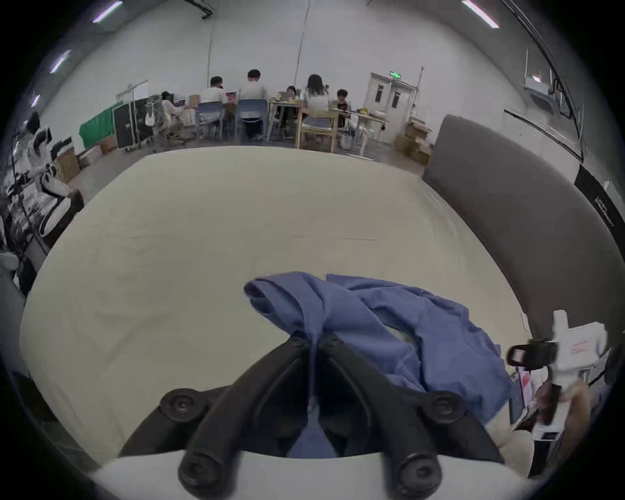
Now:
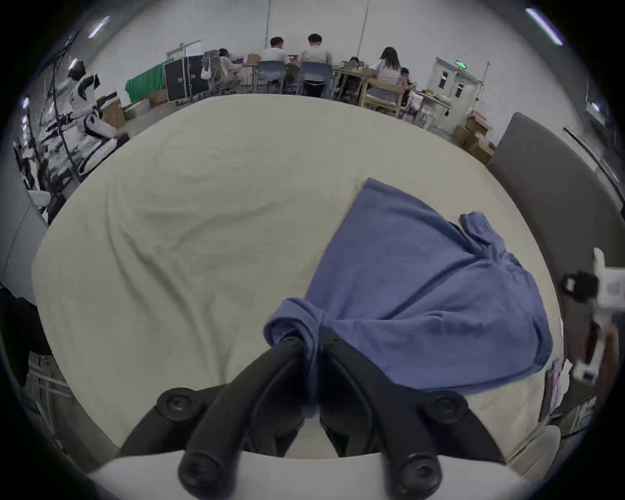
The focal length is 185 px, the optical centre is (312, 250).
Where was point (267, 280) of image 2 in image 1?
[186, 369]
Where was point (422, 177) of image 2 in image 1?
[332, 228]
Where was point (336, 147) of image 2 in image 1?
[245, 218]
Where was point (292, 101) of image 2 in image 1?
[218, 156]
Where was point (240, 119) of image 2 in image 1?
[166, 192]
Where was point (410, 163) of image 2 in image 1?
[322, 213]
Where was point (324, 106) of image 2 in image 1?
[247, 157]
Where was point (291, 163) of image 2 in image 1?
[200, 250]
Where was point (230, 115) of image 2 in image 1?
[159, 186]
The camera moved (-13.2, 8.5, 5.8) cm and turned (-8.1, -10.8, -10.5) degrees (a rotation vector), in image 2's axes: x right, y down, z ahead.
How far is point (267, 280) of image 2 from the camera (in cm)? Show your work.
Same point in image 1: (186, 369)
Lens distortion: too large to triangulate
Estimated depth ≈ 21.0 cm
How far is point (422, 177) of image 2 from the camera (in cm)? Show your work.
Same point in image 1: (332, 228)
Lens distortion: too large to triangulate
Estimated depth ≈ 41.7 cm
